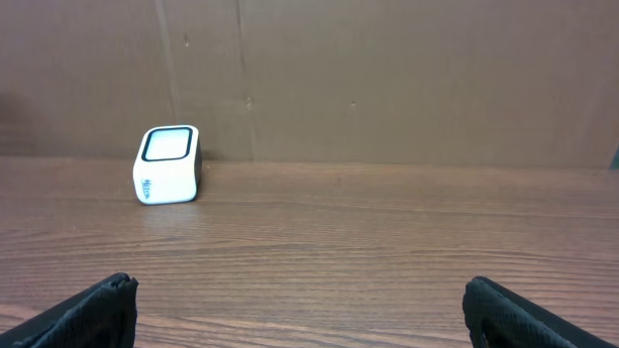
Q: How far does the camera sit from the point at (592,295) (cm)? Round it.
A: The point at (592,295) sits about 33 cm away.
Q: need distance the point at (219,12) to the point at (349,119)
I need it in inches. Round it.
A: ~11 in
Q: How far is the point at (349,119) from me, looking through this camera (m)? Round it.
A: It's roughly 0.60 m from the lens.
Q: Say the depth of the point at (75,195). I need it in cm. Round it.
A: I'd estimate 54 cm.
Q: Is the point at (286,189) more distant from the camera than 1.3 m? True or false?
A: false
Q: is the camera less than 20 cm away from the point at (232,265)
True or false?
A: false
